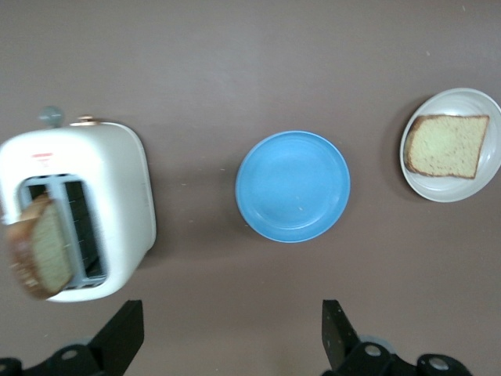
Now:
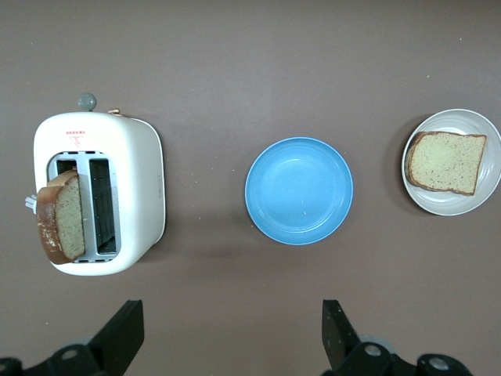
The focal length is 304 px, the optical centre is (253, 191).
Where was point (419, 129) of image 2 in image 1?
[418, 113]
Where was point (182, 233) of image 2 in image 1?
[174, 238]
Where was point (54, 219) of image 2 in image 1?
[31, 257]
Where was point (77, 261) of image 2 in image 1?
[64, 289]
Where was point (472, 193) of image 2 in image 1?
[473, 176]
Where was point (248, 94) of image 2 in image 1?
[232, 86]
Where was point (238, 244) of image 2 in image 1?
[233, 244]
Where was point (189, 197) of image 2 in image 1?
[177, 200]
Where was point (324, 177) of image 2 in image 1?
[319, 170]
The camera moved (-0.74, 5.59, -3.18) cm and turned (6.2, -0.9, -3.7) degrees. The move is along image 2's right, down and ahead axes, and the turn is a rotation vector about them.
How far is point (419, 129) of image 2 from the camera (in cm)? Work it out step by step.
Same point in image 1: (418, 113)
Lens distortion: small
Without the rotation = (418, 113) rotated by (-6.2, 0.9, 3.7) degrees = (425, 157)
Disparity in y = 157 - 129 = 28 px
Pixels from centre = 157 - 191 = -34 px
Depth = (focal length * move down - pixels from centre * move ahead) / disparity = (304 * 5.59 - (-34) * (-3.18)) / 28 = (1699.36 - 108.12) / 28 = 1591.24 / 28 = 56.8 cm
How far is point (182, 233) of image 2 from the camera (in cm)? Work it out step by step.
Same point in image 1: (174, 238)
Lens distortion: small
Without the rotation = (174, 238) rotated by (-6.2, 0.9, 3.7) degrees = (173, 267)
Disparity in y = 267 - 233 = 34 px
Pixels from centre = 267 - 191 = 76 px
Depth = (focal length * move down - pixels from centre * move ahead) / disparity = (304 * 5.59 - 76 * (-3.18)) / 34 = (1699.36 - (-241.68)) / 34 = 1941.04 / 34 = 57.1 cm
